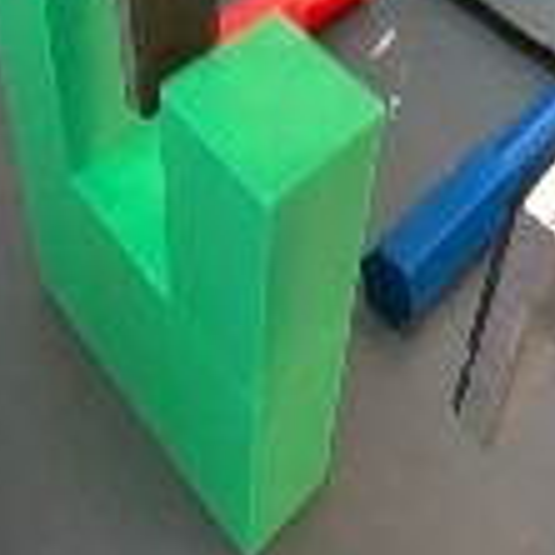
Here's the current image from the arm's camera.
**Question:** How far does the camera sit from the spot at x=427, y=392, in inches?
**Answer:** Around 9.4 inches.

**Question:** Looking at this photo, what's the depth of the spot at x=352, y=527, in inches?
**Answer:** Around 8.4 inches.

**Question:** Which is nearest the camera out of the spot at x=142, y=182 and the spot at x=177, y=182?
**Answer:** The spot at x=177, y=182.

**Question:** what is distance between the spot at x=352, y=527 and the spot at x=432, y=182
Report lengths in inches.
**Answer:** Around 4.4 inches.

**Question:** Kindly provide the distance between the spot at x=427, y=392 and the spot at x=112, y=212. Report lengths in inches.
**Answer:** Around 4.1 inches.

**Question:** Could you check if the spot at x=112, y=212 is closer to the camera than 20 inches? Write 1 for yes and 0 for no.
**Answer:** 1

